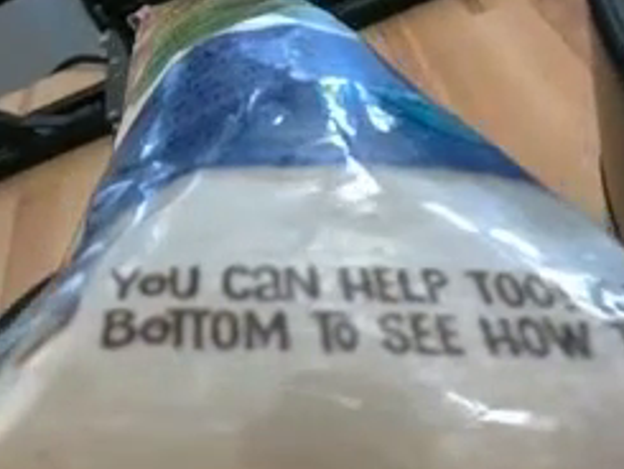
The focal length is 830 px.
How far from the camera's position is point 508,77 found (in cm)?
63.2

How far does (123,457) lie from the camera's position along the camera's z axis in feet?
0.149

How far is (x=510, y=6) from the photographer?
0.711 m

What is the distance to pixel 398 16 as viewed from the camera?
2.488 feet

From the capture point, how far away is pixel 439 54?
687 millimetres

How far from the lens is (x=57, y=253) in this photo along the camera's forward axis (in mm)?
645

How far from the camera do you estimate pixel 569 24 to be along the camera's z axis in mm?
660

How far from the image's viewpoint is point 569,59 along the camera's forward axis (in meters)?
0.624

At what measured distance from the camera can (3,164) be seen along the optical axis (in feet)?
2.514
